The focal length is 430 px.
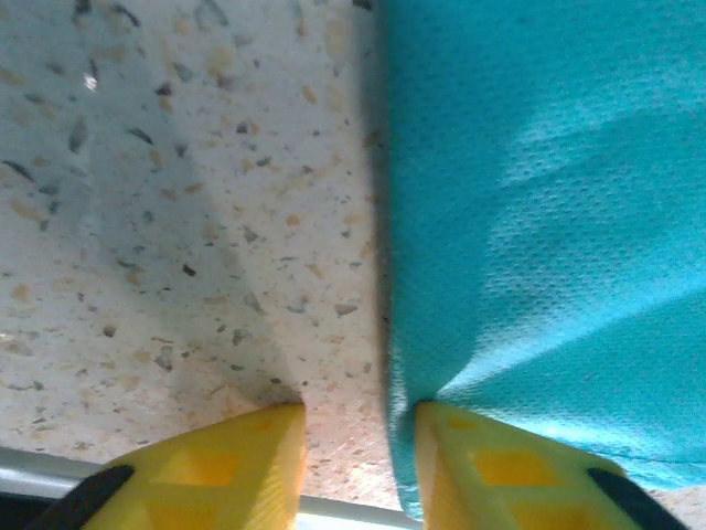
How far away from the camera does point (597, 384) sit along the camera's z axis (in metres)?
0.090

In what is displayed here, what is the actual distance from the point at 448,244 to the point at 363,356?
2.7 cm

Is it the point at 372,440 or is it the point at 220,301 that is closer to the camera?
the point at 220,301

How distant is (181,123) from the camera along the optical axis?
2.03 inches

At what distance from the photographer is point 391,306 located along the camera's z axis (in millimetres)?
72

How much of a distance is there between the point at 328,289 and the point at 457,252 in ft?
0.070

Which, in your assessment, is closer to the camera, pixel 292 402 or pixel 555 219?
pixel 555 219

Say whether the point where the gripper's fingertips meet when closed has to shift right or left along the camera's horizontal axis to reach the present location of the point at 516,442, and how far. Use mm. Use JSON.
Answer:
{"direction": "right", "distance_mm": 26}

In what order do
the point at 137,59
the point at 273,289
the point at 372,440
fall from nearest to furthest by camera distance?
the point at 137,59 < the point at 273,289 < the point at 372,440

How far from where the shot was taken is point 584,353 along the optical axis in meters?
0.086

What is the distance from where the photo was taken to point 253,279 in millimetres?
67

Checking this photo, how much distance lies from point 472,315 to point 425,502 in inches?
1.48

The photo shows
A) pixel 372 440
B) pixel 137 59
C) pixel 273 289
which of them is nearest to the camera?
pixel 137 59

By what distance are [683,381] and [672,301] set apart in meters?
0.026

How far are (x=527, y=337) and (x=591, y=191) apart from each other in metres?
0.030

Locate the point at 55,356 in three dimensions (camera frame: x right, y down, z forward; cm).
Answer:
(-5.1, 1.6, 7.2)

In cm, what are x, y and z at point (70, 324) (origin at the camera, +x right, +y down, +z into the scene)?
(-4.6, 1.0, 6.9)

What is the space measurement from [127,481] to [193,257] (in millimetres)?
33

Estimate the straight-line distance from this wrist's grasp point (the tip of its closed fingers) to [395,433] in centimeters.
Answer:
0.9

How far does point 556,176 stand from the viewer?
6.1 centimetres

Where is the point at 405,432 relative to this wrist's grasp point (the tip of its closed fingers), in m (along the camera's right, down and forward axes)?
(0.010, 0.003, 0.001)

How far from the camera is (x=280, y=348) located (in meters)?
0.076

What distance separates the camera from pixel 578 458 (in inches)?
2.54

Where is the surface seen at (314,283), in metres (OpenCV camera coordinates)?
(-0.006, 0.003, 0.068)

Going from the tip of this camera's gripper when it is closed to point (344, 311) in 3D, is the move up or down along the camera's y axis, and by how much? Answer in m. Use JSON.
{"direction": "up", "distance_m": 0.026}

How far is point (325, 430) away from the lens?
9.2 cm
